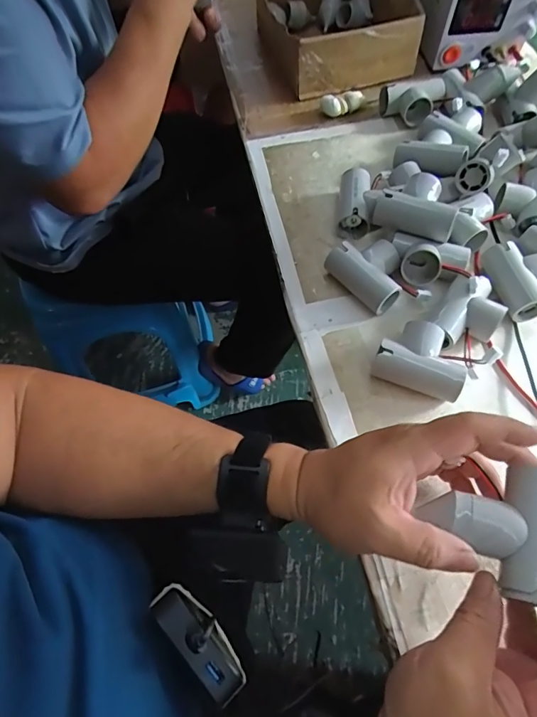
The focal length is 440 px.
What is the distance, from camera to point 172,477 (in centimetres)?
30.8

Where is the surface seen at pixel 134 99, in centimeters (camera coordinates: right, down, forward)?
(-14.1, -27.2, 46.1)

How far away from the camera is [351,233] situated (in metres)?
0.47

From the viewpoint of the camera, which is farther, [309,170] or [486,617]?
[309,170]

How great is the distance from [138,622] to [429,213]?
41.1 centimetres

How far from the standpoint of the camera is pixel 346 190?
0.47 metres

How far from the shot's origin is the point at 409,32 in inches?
21.74

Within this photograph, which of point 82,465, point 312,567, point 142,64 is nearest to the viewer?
point 82,465

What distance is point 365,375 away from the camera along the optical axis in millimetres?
396

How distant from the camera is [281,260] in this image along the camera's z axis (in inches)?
18.22

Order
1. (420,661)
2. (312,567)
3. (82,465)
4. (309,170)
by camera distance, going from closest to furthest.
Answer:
(420,661), (82,465), (309,170), (312,567)

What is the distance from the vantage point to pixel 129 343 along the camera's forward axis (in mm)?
1322

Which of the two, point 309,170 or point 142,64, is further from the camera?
point 309,170

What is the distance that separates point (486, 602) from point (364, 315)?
0.833ft

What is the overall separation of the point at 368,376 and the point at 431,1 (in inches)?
21.30

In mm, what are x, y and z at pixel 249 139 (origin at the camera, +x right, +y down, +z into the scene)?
(-24, -282, 562)

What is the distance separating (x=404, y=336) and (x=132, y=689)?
1.057 feet

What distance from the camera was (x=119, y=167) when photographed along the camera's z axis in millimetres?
496

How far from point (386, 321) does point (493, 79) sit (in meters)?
0.36

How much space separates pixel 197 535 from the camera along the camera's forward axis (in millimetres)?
318

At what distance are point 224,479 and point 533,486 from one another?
19.8 centimetres

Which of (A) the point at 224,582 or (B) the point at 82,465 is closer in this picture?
(B) the point at 82,465

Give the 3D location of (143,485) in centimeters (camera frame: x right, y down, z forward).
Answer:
(-8.9, 9.0, 31.0)
